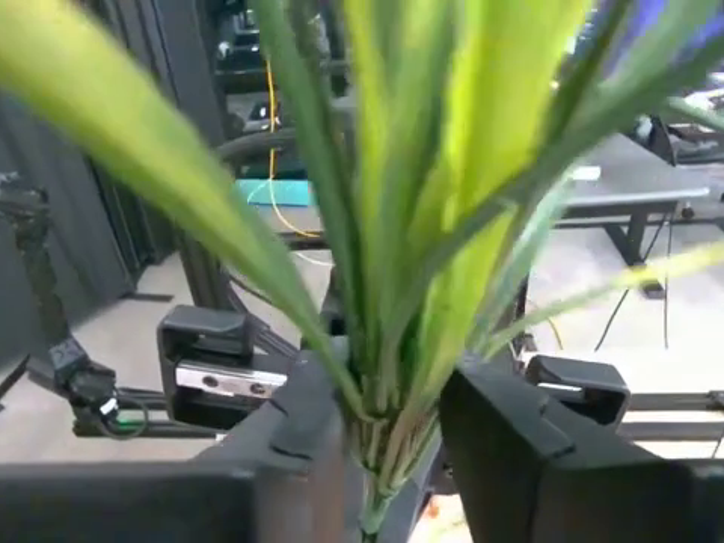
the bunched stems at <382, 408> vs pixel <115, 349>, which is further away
Pixel <115, 349> is further.
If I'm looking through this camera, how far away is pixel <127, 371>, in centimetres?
About 222.7 centimetres from the camera.
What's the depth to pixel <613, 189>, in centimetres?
Looks like 106.6 centimetres.
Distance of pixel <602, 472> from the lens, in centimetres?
That's 4.8 centimetres.
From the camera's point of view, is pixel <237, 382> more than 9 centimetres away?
yes
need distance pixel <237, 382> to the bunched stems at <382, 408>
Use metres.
Approximately 0.118 metres.
